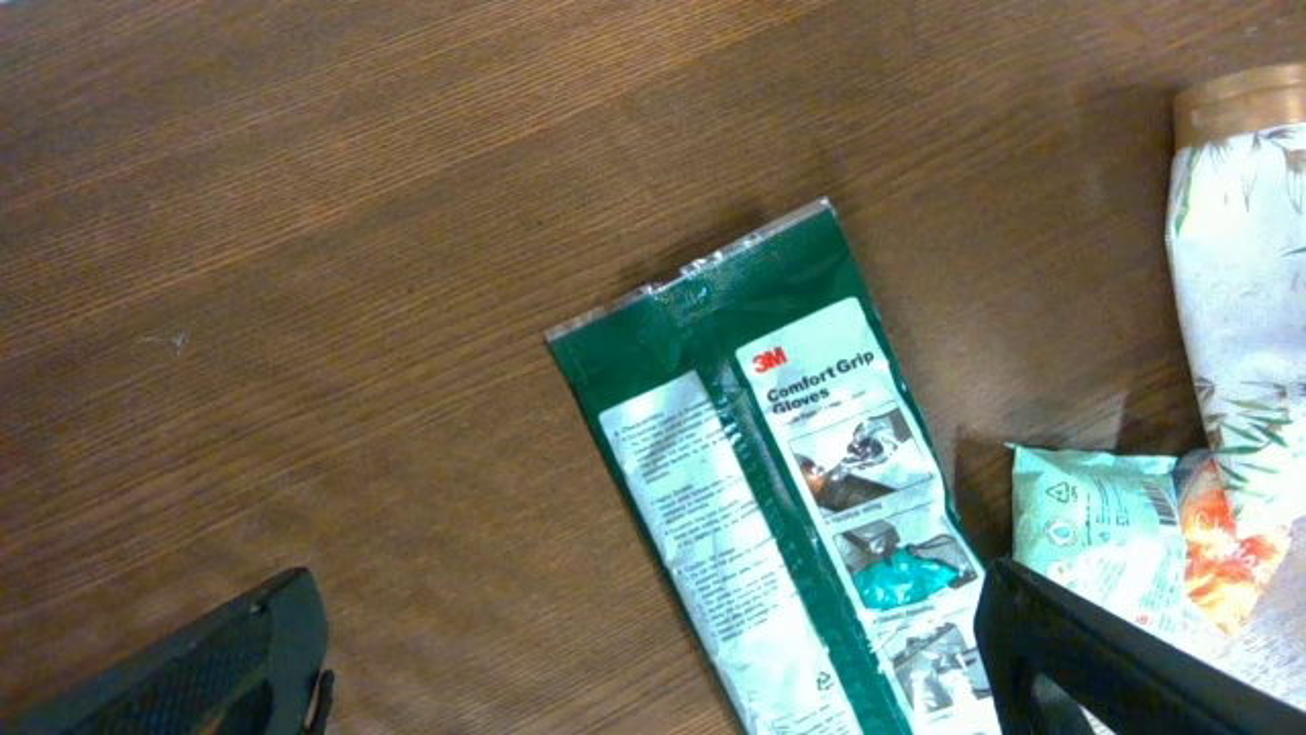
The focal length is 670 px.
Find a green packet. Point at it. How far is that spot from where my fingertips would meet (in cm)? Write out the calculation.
Where the fingertips would meet: pixel (648, 602), depth ≈ 9.5 cm
Green packet: pixel (756, 421), depth ≈ 30.2 cm
Ahead = object depth - fingertip depth = 30.2 - 9.5 = 20.7 cm
Right of the fingertips ≈ 4.7 cm
Down from the fingertips ≈ -0.9 cm
Distance = sqrt(ahead^2 + right^2 + down^2) = sqrt(20.7^2 + 4.7^2 + (-0.9)^2) = 21.2 cm
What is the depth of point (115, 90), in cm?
30.1
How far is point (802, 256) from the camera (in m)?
0.304
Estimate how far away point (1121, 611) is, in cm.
29.3
